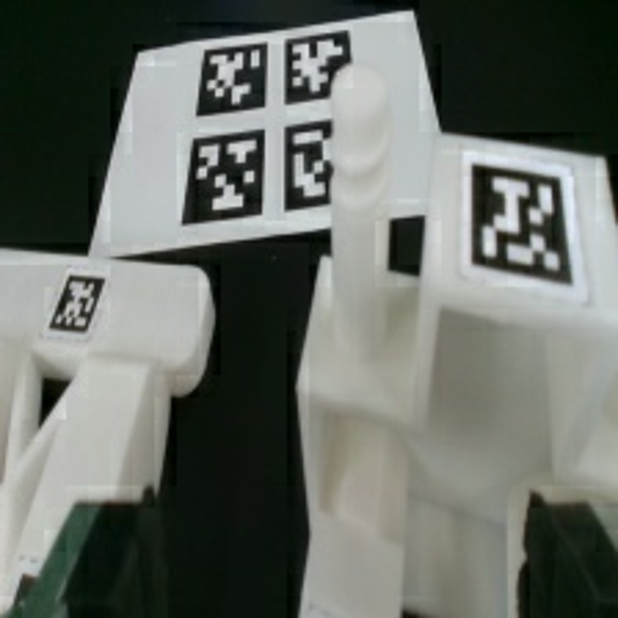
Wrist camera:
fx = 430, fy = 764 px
Please tell me whether pixel x=213, y=478 or pixel x=326, y=500 is farther from the camera.
pixel x=213, y=478
Work out whether pixel x=293, y=252 or pixel x=382, y=277 is the more distant one.
pixel x=293, y=252
Are the camera and pixel x=86, y=415 separated by more than 80 millimetres? (Y/N)
Y
Give the depth of pixel x=125, y=84 relative to the camera. Give it in mm.
323 millimetres
Depth reading at pixel x=426, y=122, in mm?
277 millimetres
Quick check: how far is pixel x=382, y=277 from pixel x=125, y=84, in mm?
274 millimetres
